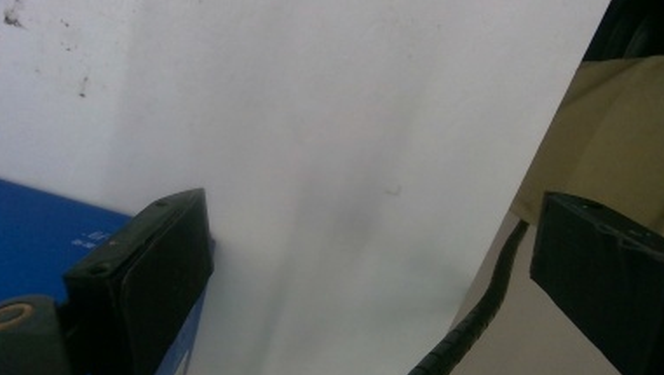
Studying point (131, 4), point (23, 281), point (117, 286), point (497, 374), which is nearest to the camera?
point (117, 286)

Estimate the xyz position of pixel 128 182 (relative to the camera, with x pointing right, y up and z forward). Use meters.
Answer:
(-0.105, 0.003, 0.194)

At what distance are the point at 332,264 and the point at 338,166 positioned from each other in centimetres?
5.4

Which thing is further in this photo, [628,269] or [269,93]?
[269,93]

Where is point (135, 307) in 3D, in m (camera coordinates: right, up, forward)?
(-0.034, -0.021, 0.065)

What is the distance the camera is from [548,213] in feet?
0.291

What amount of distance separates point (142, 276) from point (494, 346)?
1.044m

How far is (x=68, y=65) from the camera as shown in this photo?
0.180 meters

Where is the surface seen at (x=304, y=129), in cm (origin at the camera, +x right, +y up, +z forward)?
(-1.4, 2.9, 18.8)

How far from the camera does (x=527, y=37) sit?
179mm

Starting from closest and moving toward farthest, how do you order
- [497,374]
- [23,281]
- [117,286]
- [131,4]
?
[117,286] → [23,281] → [131,4] → [497,374]

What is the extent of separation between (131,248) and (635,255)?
0.291ft

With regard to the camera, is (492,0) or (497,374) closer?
(492,0)

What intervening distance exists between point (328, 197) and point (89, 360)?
0.141 m

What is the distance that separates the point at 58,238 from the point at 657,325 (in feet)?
0.665

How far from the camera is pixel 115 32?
176mm

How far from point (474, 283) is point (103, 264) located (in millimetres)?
197

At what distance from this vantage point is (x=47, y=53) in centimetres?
17.8

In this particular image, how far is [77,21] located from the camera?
0.175 metres

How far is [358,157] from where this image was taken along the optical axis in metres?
0.191

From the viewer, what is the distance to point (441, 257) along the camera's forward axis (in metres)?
0.205

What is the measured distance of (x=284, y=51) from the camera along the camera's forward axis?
0.586 ft

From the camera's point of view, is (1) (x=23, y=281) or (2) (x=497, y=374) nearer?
(1) (x=23, y=281)
